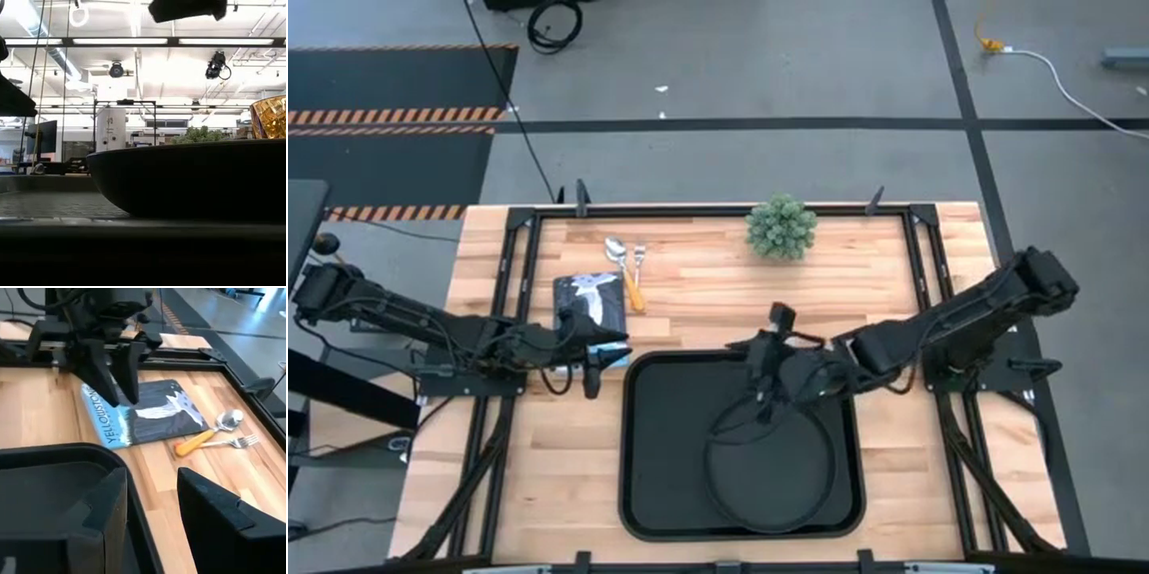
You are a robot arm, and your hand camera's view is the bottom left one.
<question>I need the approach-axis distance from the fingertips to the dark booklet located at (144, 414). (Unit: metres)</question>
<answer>0.360 m</answer>
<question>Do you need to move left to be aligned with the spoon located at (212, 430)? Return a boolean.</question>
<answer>False</answer>
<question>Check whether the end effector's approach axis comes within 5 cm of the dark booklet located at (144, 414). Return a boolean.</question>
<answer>False</answer>
